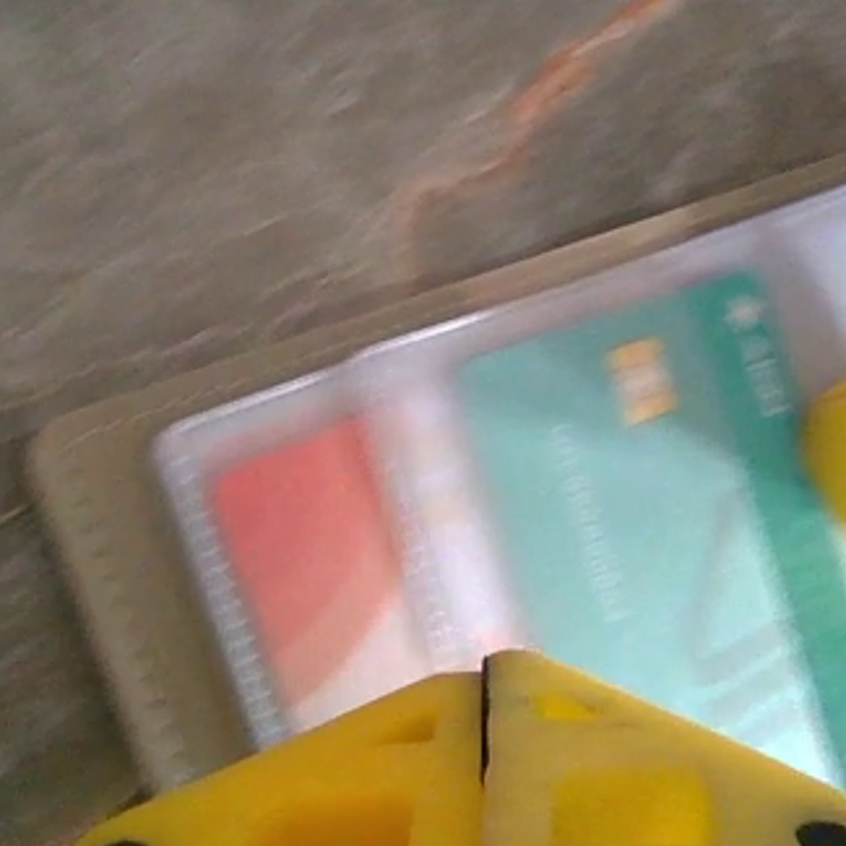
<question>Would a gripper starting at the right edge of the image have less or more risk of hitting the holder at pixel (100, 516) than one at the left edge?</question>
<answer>Less.</answer>
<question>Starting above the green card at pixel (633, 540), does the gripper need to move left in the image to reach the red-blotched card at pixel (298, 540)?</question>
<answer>Yes.</answer>
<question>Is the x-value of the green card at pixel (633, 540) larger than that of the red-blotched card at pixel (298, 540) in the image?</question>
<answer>Yes.</answer>
